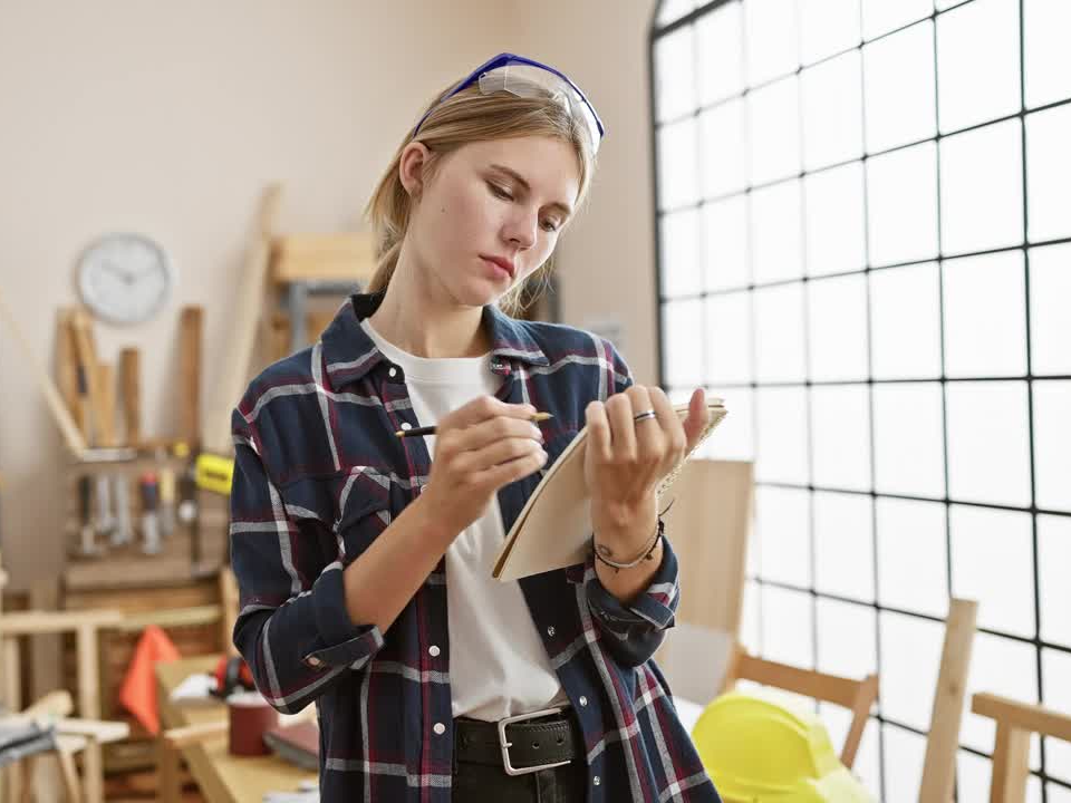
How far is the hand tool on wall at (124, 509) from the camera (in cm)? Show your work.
Edges: (123, 472), (123, 546)
Actual span ≈ 28.6 cm
Span in pixels = 546 − 472 = 74 px
Focal length ≈ 1060 px
Distance = focal length × actual span / span in pixels = 1060 × 28.6 / 74 = 409.7 cm
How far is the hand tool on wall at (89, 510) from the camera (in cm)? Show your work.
Edges: (87, 474), (88, 555)
Actual span ≈ 31.5 cm
Span in pixels = √((88 − 87)² + (555 − 474)²) = 81 px
Distance = focal length × actual span / span in pixels = 1060 × 31.5 / 81 = 412.2 cm
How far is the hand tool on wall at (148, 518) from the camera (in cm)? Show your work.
Edges: (148, 473), (151, 554)
Actual span ≈ 31.6 cm
Span in pixels = √((151 − 148)² + (554 − 473)²) = 81 px
Distance = focal length × actual span / span in pixels = 1060 × 31.6 / 81 = 413.5 cm
